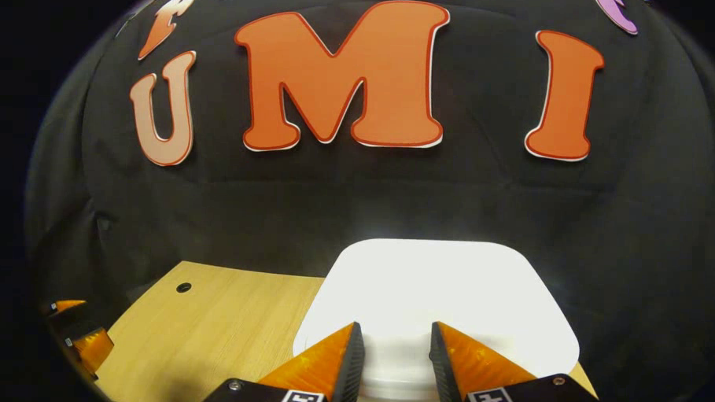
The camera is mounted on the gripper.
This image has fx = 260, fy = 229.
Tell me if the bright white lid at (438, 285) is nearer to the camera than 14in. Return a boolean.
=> true
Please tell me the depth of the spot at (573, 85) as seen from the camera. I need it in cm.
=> The camera is 27.4cm from the spot at (573, 85).
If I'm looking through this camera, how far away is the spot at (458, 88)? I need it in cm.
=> Its depth is about 33.7cm.
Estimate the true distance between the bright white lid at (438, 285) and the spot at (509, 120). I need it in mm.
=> Estimated: 324mm.
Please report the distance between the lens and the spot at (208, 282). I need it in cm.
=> It's roughly 61.1cm from the lens.
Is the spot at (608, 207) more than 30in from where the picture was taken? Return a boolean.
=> false
